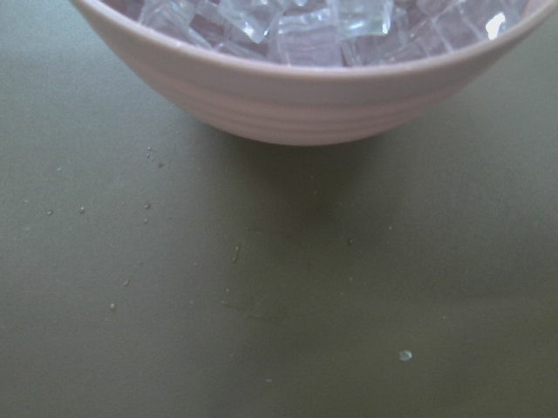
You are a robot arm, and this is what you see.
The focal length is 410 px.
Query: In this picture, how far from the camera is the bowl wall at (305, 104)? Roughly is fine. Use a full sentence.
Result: In camera coordinates, the bowl wall at (305, 104) has a depth of 115 mm.
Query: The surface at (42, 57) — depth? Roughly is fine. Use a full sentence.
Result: The surface at (42, 57) lies at roughly 219 mm from the camera.
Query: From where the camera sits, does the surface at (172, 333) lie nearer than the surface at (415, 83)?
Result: no
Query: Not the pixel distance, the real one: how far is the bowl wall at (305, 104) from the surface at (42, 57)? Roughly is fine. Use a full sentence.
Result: The segment joining the bowl wall at (305, 104) and the surface at (42, 57) has a length of 179 mm.
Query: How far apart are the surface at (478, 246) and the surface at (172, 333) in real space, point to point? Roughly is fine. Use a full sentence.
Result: The 3D distance between the surface at (478, 246) and the surface at (172, 333) comes to 143 mm.
